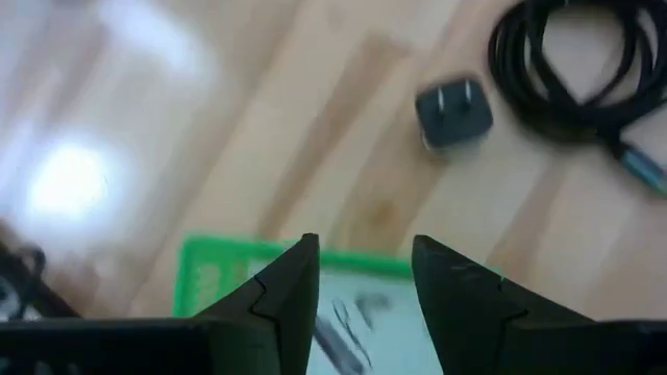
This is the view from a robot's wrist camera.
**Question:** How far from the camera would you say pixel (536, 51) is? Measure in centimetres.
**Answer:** Looks like 17.9 centimetres.

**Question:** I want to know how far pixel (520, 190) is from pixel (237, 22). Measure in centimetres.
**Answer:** Approximately 21.9 centimetres.

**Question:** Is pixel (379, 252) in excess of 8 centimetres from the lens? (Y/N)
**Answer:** Y

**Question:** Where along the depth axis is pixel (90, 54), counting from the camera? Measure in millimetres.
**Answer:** I'd say 277 millimetres.

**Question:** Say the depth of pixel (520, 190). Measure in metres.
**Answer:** Pixel (520, 190) sits about 0.183 metres away.

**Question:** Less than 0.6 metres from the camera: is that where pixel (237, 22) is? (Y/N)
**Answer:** Y

